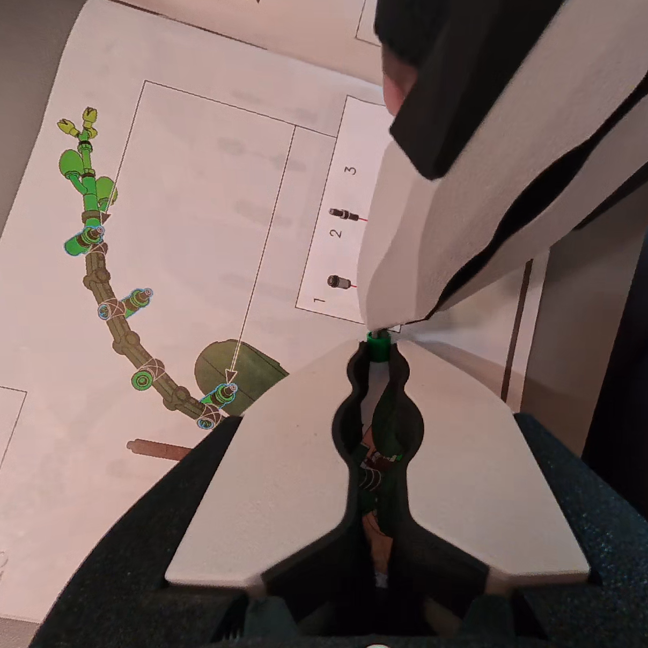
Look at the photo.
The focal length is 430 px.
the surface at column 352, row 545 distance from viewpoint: 7.2 cm
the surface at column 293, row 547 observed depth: 6.6 cm
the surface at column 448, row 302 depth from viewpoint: 11.8 cm
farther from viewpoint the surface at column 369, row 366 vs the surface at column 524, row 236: The surface at column 369, row 366
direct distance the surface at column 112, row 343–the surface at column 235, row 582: 10.6 cm
